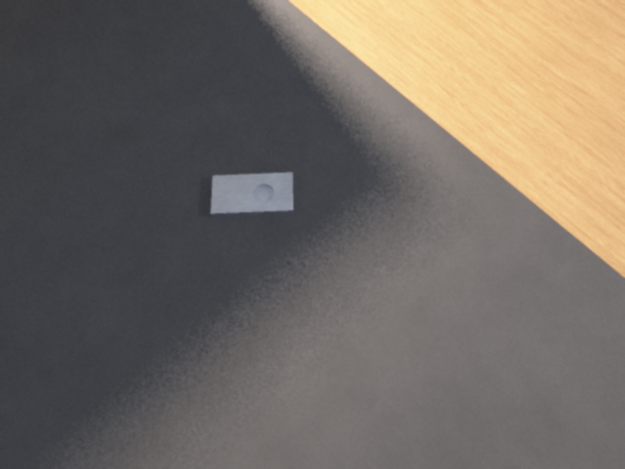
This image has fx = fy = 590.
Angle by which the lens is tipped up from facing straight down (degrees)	24°
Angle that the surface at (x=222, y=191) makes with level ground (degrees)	0°
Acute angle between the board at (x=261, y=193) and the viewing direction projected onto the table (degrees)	87°
